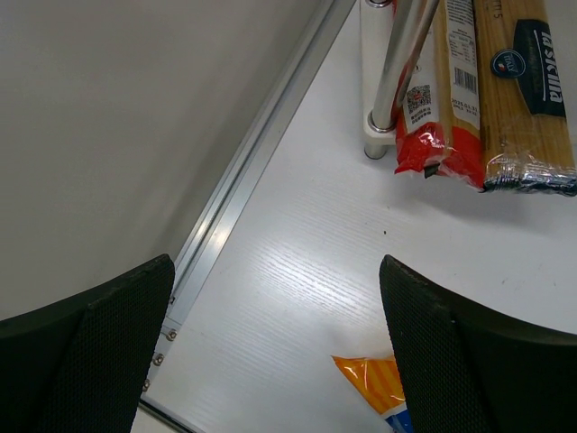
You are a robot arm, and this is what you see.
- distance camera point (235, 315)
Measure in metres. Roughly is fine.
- 0.38 m
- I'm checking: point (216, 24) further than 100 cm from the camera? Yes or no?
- no
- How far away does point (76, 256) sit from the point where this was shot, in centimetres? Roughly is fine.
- 41 cm
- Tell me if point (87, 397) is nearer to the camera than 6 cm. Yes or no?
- no
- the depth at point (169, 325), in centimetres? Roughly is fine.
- 38 cm
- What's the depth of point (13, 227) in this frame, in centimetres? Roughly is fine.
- 42 cm
